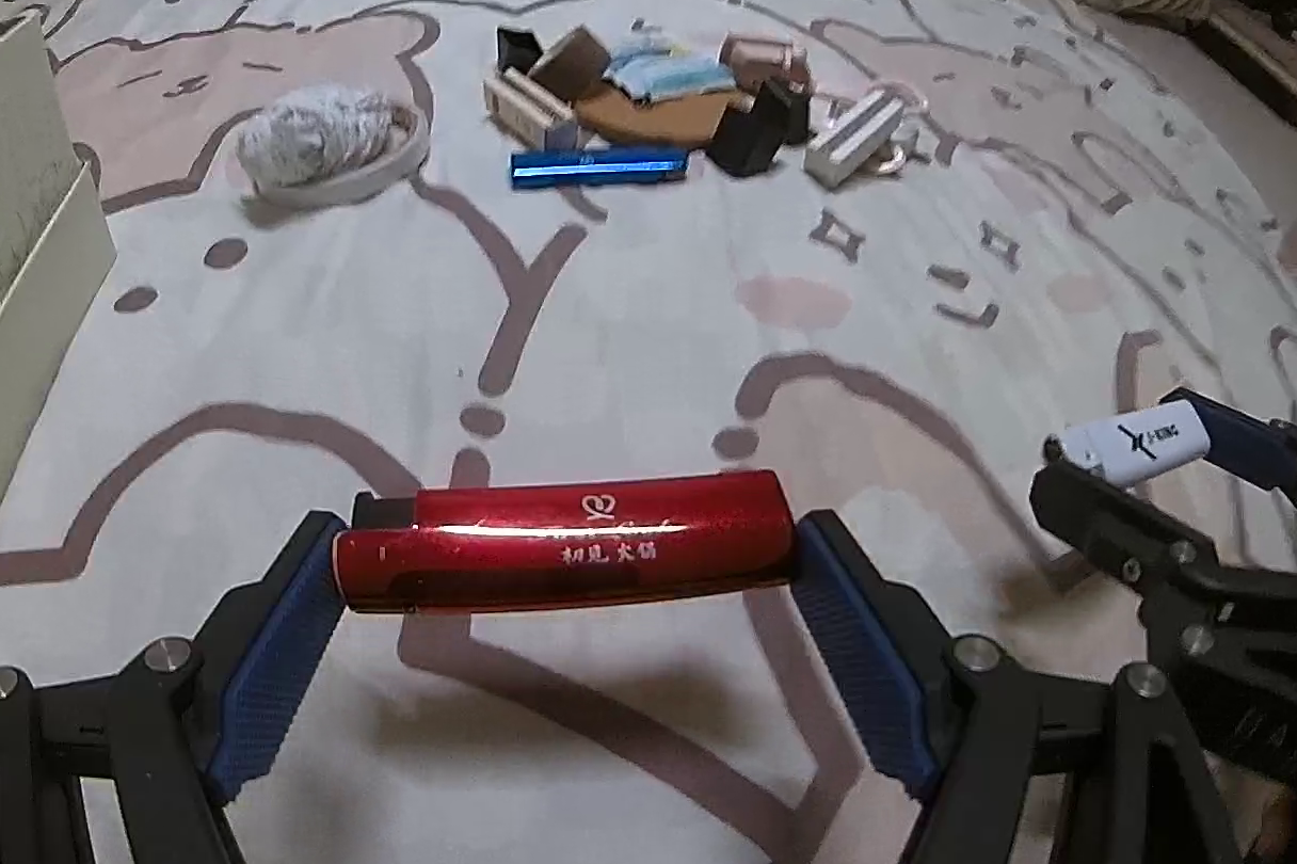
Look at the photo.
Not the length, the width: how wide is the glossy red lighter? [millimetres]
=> 22mm.
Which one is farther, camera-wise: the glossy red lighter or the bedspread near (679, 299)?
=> The bedspread.
